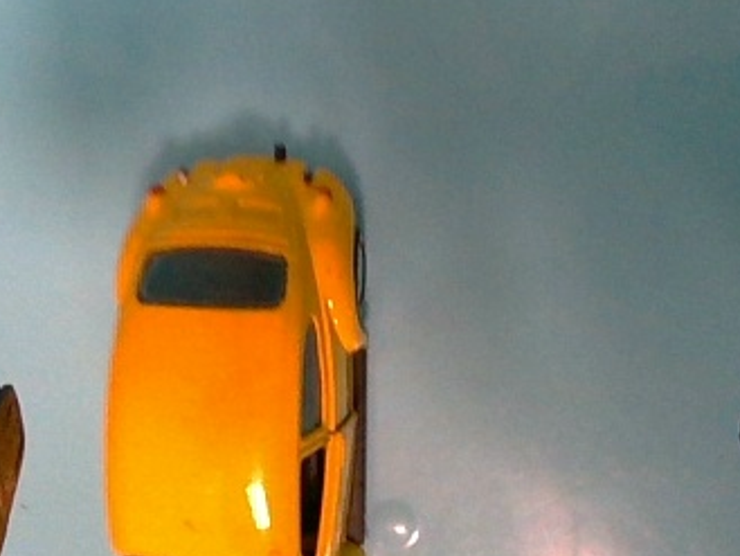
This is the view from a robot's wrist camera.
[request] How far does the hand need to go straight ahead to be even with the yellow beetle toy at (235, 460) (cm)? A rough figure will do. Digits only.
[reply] 3
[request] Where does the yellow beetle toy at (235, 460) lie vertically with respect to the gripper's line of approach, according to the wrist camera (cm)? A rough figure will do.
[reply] down by 4
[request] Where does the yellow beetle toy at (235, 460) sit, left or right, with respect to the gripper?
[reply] left
